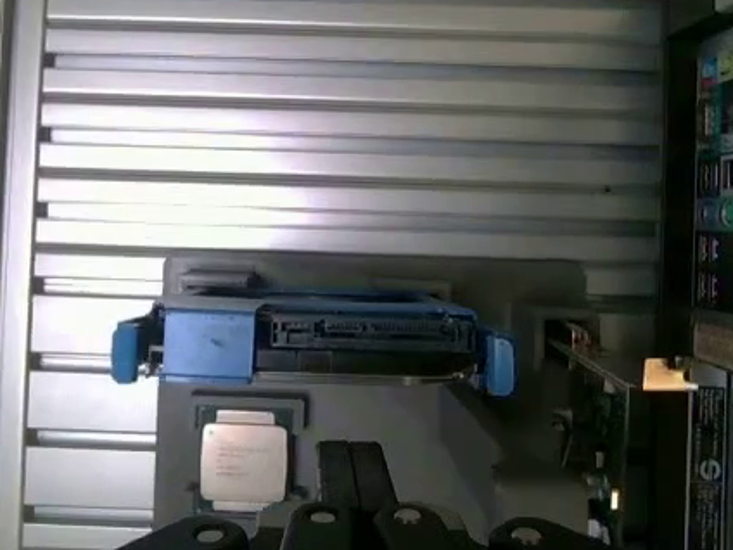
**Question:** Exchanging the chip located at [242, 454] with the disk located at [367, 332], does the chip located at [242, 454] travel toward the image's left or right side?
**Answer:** Right.

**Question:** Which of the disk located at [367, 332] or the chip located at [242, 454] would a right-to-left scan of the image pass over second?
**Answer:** The chip.

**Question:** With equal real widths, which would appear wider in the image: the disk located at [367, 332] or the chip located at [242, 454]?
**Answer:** The disk.

